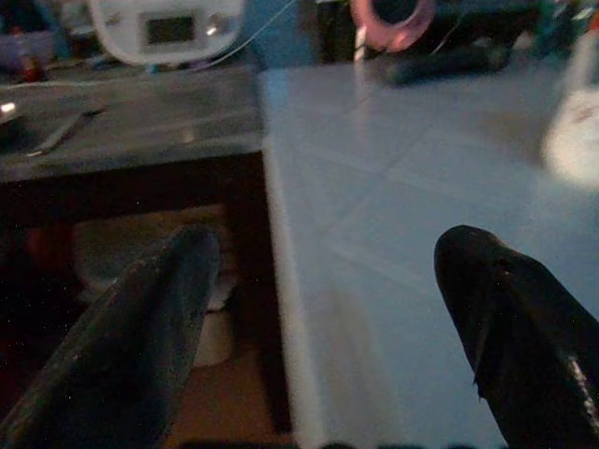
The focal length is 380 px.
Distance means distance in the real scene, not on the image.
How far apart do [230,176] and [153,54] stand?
40.3 cm

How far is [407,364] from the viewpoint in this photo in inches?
6.53

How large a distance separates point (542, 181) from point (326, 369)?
0.23 meters

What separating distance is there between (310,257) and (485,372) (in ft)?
0.53

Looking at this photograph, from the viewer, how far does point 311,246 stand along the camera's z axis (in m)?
0.24

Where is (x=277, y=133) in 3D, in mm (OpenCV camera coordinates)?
(-27, -99, 418)

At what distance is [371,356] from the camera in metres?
0.17

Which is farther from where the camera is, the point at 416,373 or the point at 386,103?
the point at 386,103

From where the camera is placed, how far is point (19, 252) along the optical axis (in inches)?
35.13

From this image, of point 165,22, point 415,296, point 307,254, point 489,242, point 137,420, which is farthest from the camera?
point 165,22

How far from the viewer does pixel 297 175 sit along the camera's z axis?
32.7 centimetres

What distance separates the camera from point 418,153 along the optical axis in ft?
1.12

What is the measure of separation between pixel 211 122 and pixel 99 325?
426mm

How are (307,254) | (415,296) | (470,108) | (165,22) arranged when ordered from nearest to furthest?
1. (415,296)
2. (307,254)
3. (470,108)
4. (165,22)

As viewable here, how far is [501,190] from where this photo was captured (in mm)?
281

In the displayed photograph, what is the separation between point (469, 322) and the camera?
0.274ft

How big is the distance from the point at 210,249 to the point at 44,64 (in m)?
0.94

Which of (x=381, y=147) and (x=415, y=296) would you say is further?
(x=381, y=147)

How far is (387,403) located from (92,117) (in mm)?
520

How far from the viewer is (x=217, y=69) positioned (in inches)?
27.12

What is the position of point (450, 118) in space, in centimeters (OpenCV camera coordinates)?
(16.1, -11.5, 41.2)

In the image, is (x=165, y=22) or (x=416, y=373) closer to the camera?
(x=416, y=373)

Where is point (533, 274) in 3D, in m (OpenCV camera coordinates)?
(0.044, 0.010, 0.072)
